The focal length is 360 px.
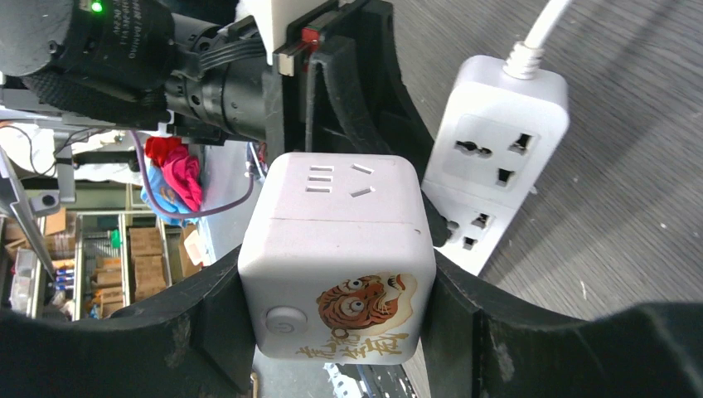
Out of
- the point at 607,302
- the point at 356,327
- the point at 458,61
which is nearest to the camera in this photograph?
the point at 356,327

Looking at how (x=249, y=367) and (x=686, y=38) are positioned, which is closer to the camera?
(x=249, y=367)

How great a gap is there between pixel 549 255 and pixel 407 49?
0.202 m

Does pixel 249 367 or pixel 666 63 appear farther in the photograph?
pixel 666 63

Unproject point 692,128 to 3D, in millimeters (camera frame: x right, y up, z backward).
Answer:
(154, 34, -159)

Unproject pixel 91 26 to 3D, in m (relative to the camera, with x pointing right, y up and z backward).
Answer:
(-0.098, 0.068, -0.136)

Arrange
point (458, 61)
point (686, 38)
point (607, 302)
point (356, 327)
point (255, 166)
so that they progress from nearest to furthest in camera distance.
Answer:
point (356, 327) → point (686, 38) → point (607, 302) → point (458, 61) → point (255, 166)

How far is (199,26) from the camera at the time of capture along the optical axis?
0.192 meters

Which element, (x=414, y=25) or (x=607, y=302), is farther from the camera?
(x=414, y=25)

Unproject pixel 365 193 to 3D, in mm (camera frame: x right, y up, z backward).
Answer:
(6, 3, -115)

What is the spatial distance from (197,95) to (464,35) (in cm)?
19.0

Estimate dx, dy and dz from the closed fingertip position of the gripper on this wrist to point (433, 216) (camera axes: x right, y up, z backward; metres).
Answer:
(0.048, 0.011, -0.039)

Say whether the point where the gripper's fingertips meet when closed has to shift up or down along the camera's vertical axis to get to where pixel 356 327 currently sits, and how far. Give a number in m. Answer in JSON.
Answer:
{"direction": "down", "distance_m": 0.021}

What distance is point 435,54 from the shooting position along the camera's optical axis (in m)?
0.282

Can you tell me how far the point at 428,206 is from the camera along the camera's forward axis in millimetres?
186

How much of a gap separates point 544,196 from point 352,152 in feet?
0.405

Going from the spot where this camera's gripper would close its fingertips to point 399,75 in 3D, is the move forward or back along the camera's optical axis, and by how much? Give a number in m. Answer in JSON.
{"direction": "forward", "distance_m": 0.051}

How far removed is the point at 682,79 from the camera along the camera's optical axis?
0.529 feet

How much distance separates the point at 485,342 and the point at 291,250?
5.3 cm

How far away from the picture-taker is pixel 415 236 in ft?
0.339

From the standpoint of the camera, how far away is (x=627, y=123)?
17.8 cm

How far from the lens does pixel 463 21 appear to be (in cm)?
25.9

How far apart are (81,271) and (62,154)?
3858 millimetres

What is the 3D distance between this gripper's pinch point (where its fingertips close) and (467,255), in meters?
0.094

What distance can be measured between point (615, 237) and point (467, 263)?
0.076 meters

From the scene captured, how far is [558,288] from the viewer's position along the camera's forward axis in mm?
208

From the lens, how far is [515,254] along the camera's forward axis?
0.230 metres
